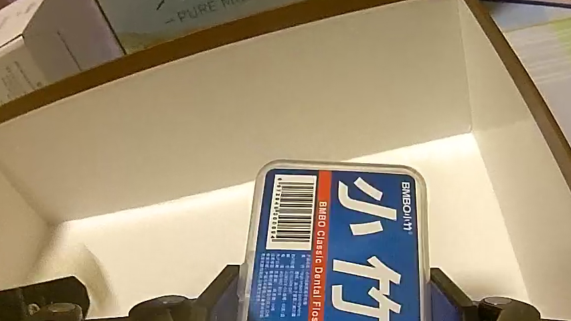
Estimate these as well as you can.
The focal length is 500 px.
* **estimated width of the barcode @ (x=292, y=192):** 0.012m
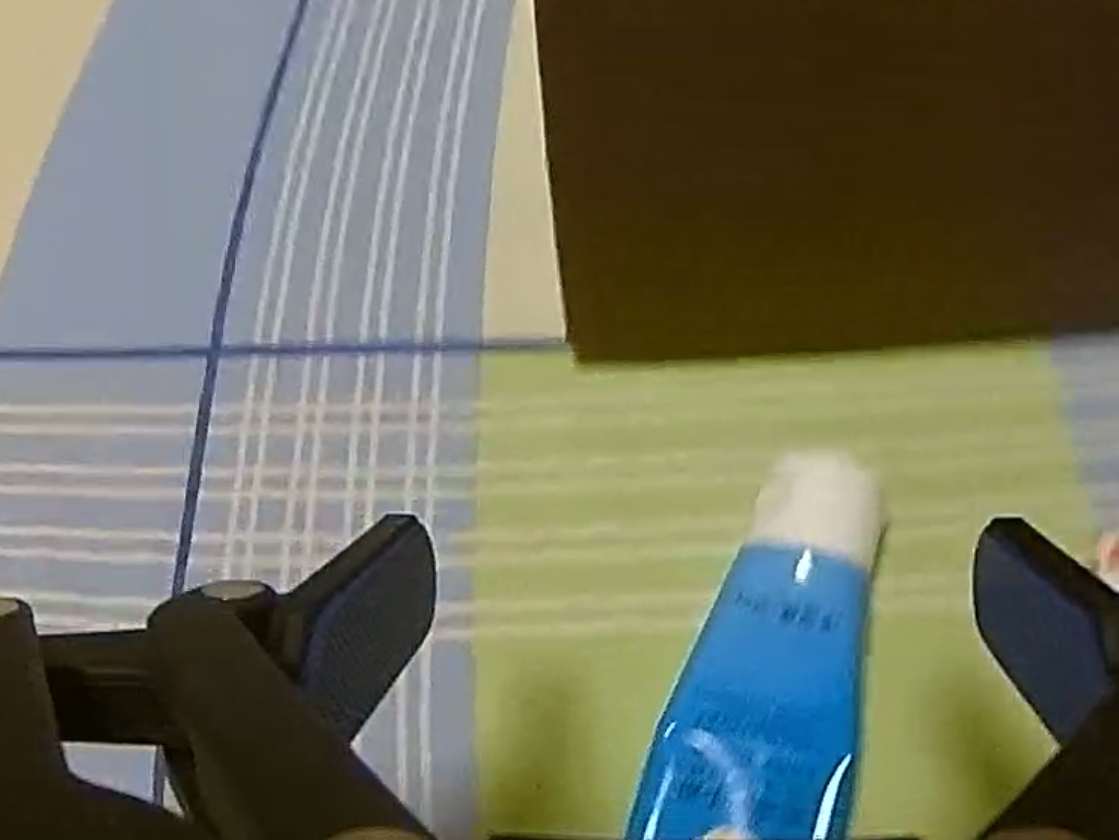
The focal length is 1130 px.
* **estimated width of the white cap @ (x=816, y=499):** 0.027m
